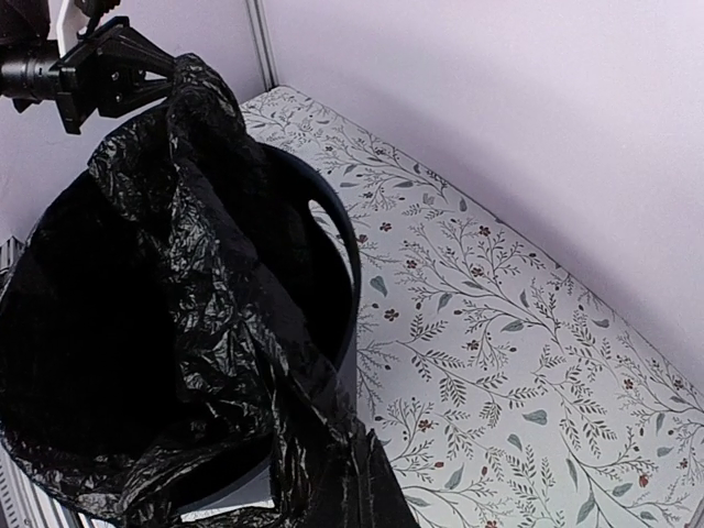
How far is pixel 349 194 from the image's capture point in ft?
1.927

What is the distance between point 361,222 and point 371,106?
0.772 ft

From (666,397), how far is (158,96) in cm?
65.4

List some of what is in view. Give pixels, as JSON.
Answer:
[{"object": "bin", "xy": [350, 259]}, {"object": "bag", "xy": [166, 331]}]

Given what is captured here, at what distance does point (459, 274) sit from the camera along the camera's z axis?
488mm

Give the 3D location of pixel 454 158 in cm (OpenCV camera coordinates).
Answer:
(15.5, -15.8, 54.8)

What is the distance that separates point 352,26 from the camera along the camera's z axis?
1.753ft

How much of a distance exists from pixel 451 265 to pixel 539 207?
14.7cm

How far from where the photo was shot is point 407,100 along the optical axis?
1.802 ft

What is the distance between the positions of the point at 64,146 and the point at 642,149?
0.973 metres

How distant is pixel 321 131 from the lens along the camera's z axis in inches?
27.42

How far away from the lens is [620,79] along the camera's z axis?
272mm

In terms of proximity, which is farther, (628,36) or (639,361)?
(639,361)

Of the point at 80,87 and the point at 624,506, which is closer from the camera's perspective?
the point at 80,87

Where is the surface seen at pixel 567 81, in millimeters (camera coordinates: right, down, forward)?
(228, -192, 325)

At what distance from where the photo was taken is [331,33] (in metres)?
0.582

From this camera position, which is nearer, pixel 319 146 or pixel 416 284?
pixel 416 284

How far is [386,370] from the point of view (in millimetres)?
420
